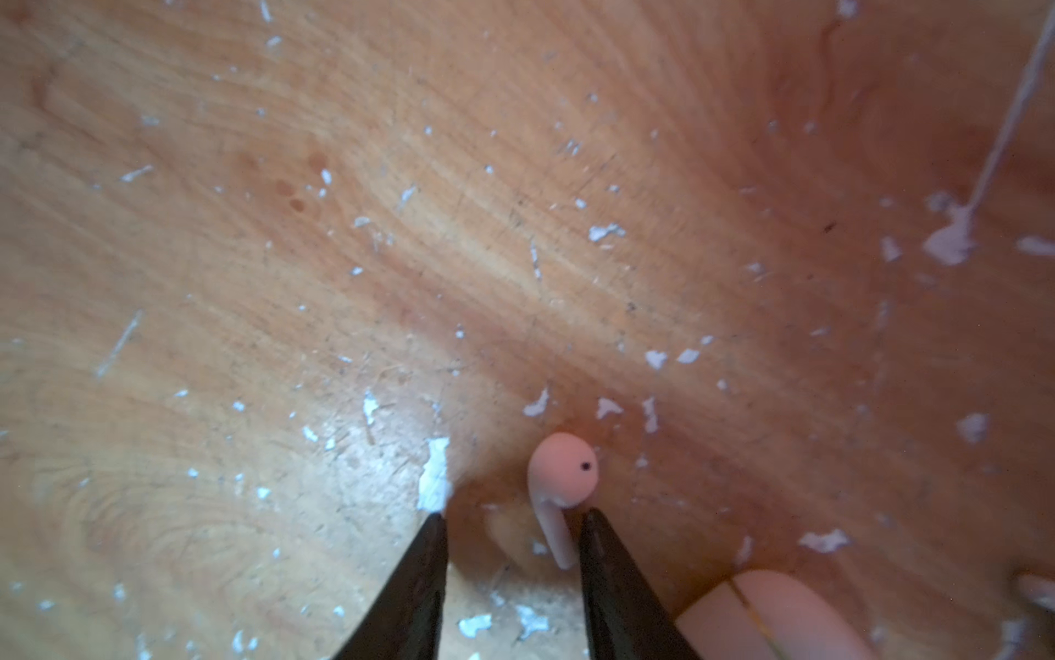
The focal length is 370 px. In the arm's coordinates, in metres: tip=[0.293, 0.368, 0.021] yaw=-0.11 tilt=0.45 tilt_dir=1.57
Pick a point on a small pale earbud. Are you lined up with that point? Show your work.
Small pale earbud: pixel (562, 466)
Where the gripper would land: (519, 525)
Gap right in the picture ≈ 0.010 m
Gap up in the picture ≈ 0.016 m
Picture right, in the arm's axes = (cos(yaw), sin(yaw)) = (cos(-0.11), sin(-0.11)) = (0.994, -0.110)
Picture up, in the arm's axes = (-sin(yaw), cos(yaw)) = (0.110, 0.994)
Move = gap right × picture right + gap up × picture up = 0.010 × (0.994, -0.110) + 0.016 × (0.110, 0.994) = (0.012, 0.015) m
Target = tip + move = (0.293, 0.368) + (0.012, 0.015) = (0.305, 0.383) m
Length of the move = √(0.012² + 0.015²) = 0.019 m
Lined up (within 0.02 m)? 0.019 < 0.02, so yes
